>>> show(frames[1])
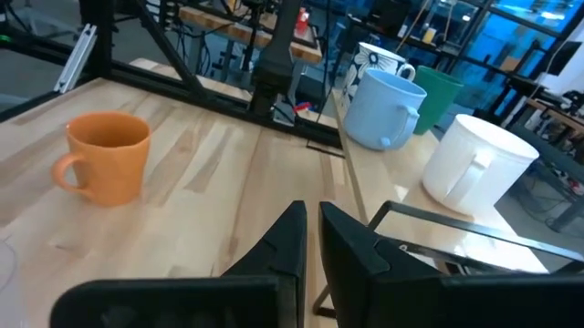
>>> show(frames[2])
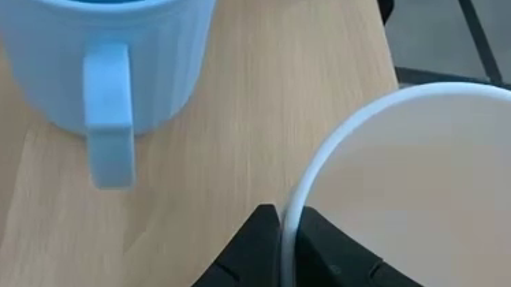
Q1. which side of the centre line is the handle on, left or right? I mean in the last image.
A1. Left

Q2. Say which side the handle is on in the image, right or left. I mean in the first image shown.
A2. Right

